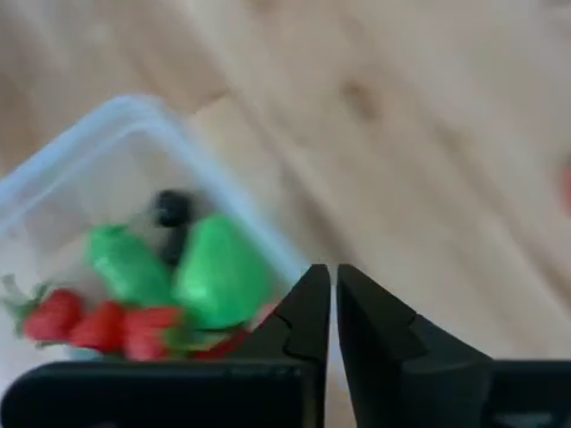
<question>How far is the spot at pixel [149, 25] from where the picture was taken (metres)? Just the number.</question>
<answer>0.28</answer>
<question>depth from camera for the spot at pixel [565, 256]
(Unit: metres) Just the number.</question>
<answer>0.23</answer>
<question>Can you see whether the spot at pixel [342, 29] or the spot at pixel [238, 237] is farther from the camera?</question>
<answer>spot at pixel [342, 29]</answer>
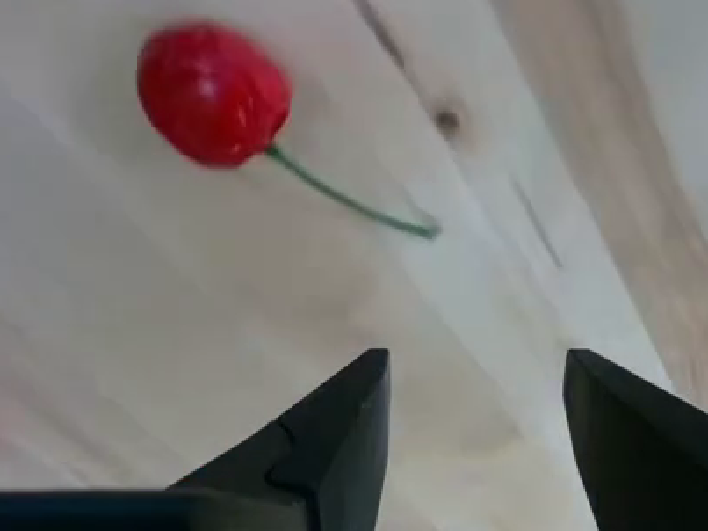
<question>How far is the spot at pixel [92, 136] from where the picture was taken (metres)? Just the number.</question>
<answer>0.12</answer>
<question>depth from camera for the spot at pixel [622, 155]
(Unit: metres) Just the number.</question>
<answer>0.11</answer>
